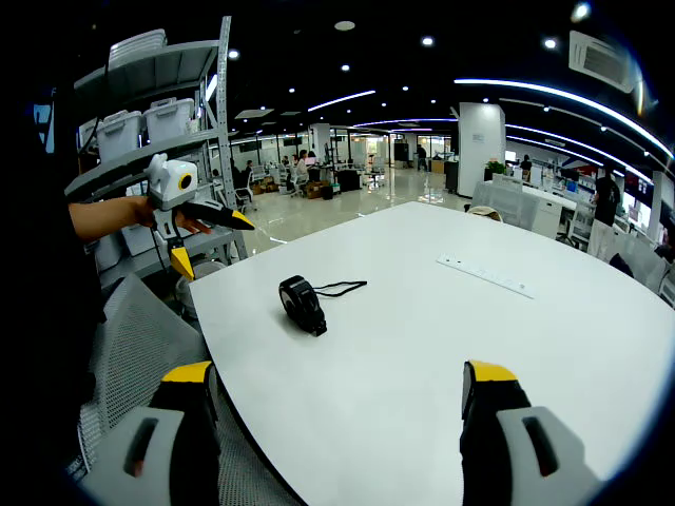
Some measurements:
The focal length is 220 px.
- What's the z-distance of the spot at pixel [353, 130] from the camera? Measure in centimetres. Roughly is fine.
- 560 cm
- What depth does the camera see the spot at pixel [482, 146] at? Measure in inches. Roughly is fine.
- 163 in
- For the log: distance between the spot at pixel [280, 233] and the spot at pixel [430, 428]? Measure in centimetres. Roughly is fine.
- 323 cm
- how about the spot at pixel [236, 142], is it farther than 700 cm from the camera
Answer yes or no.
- no
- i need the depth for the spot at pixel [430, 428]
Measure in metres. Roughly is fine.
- 0.21 m
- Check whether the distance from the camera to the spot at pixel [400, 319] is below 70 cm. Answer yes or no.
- yes
